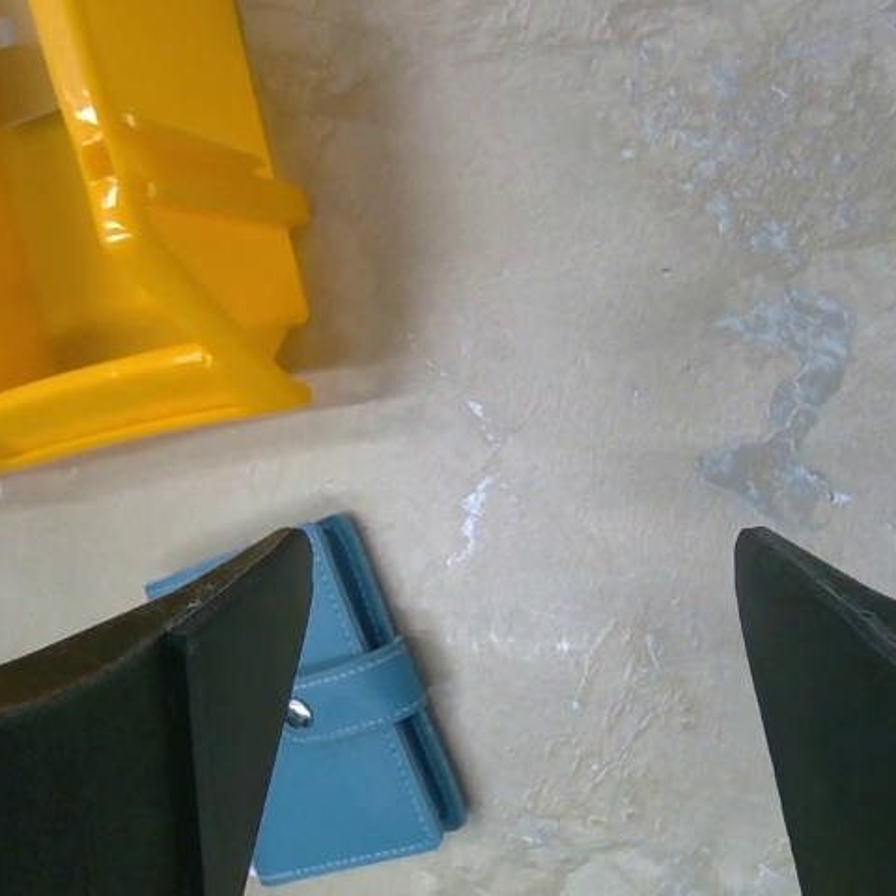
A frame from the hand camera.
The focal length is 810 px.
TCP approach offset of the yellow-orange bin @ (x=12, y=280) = 12.5 cm
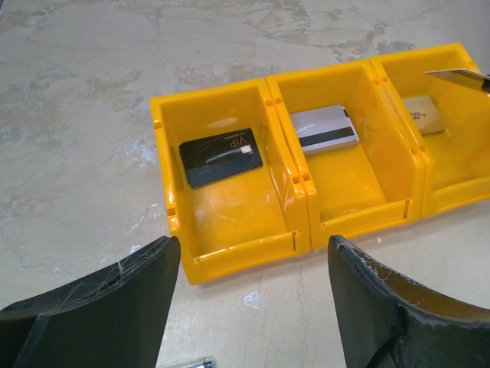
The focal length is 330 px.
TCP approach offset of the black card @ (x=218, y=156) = 20.3 cm
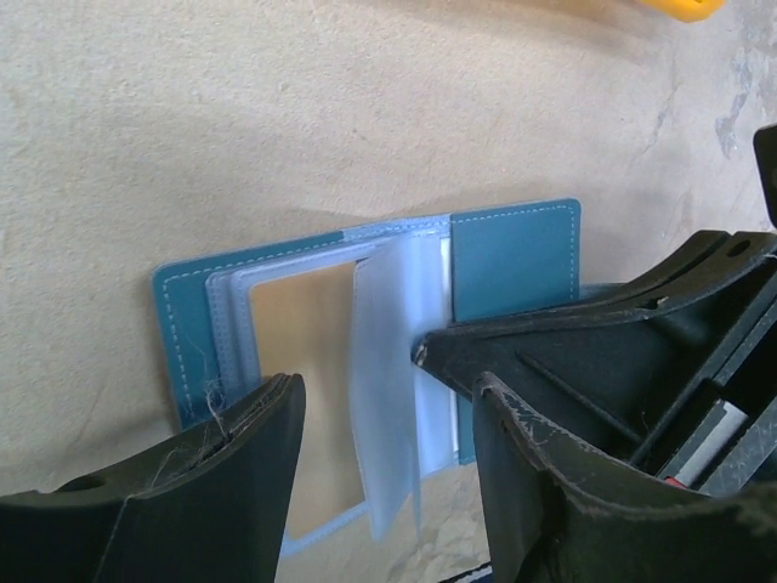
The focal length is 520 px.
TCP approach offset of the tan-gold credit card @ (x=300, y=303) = 2.8 cm
